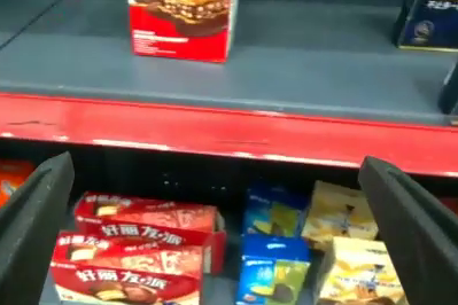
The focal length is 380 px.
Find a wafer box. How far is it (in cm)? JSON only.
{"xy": [180, 14], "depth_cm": 36.0}
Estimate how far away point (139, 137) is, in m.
0.34
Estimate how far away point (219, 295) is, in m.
0.72
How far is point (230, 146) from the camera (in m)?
0.33
